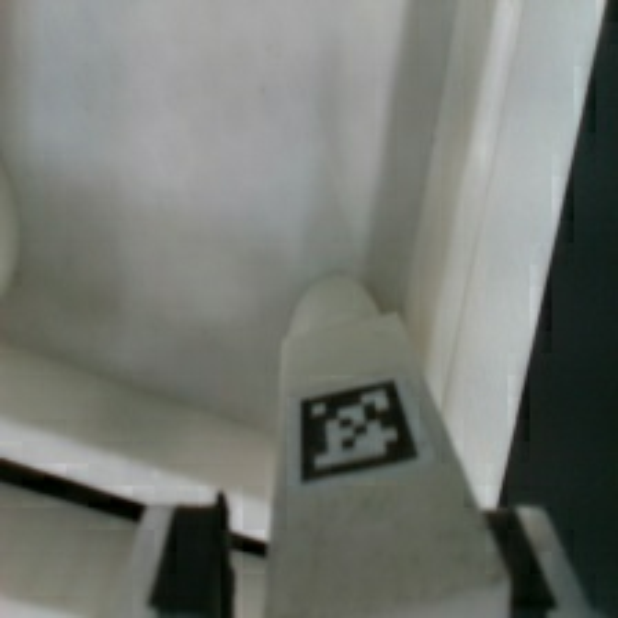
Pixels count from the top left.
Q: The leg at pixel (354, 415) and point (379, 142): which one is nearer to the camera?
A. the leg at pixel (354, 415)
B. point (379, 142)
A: A
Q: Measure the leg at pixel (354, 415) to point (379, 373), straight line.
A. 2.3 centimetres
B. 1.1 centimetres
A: B
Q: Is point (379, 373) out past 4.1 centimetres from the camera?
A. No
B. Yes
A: B
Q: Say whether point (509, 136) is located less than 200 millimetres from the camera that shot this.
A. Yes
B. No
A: A
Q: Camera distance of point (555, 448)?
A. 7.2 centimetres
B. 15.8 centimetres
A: B
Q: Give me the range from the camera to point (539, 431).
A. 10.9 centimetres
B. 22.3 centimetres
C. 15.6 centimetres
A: C
